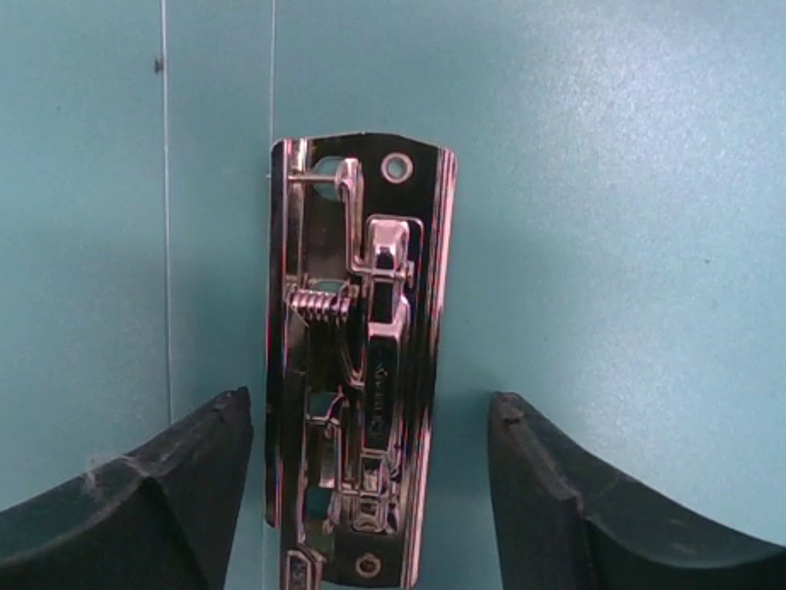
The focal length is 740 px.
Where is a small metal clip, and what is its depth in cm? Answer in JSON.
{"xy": [362, 186], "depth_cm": 14.1}
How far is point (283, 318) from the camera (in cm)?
14.8
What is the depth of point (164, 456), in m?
0.104
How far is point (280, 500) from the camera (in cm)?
16.0
